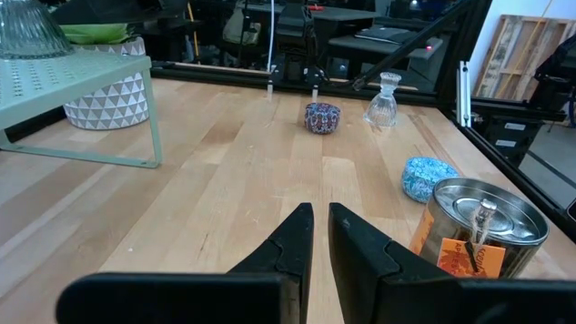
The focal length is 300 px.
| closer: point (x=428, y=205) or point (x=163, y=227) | Point (x=428, y=205). |
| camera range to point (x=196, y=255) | 10.7 inches. |
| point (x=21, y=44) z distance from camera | 11.2 inches. |
